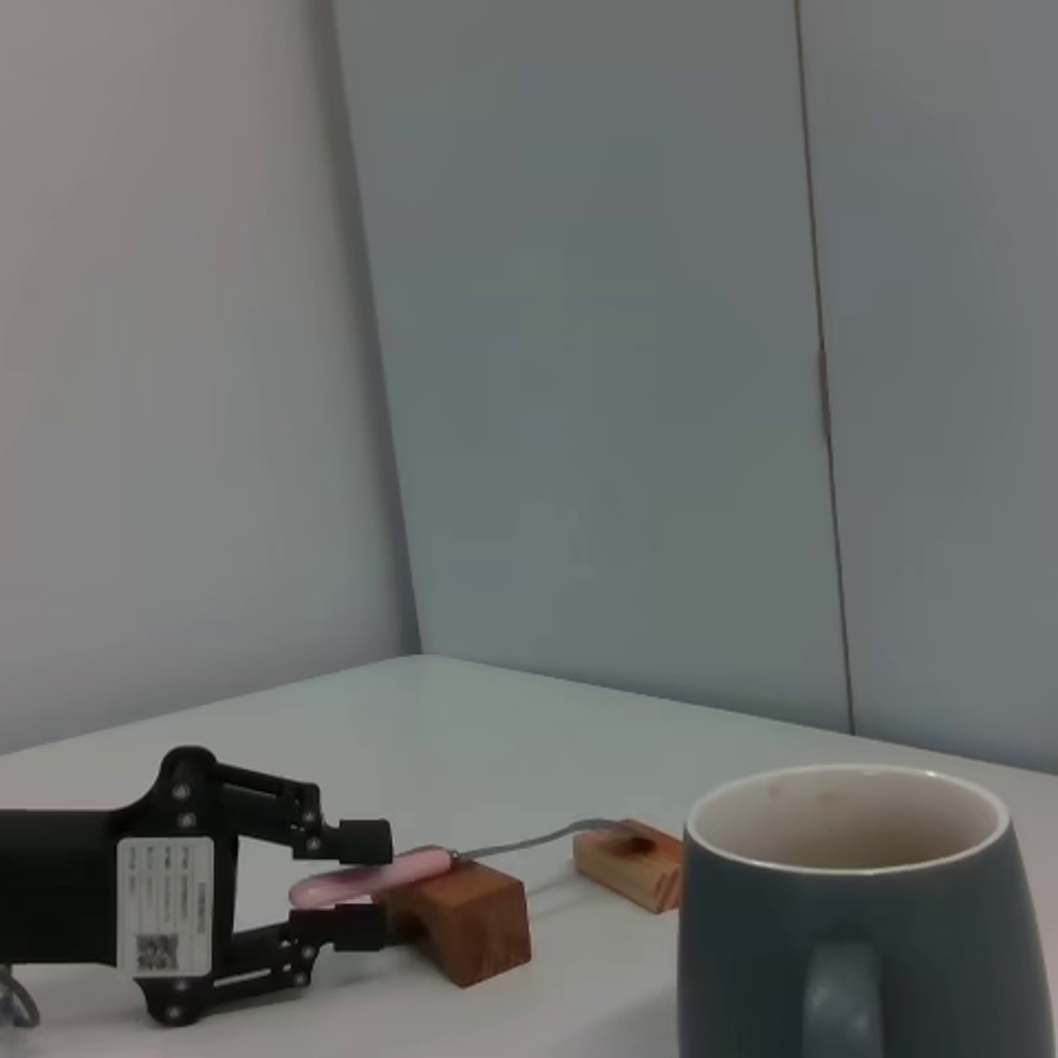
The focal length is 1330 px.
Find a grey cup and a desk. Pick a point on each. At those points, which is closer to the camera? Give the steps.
Grey cup: at (847, 926), depth ≈ 29.0 cm
Desk: at (479, 717), depth ≈ 80.3 cm
Depths: 29.0 < 80.3
Closer: grey cup
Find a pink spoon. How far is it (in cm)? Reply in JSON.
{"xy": [455, 856], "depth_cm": 48.4}
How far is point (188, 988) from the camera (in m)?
0.434
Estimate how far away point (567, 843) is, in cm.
57.5
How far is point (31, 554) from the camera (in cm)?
87.6
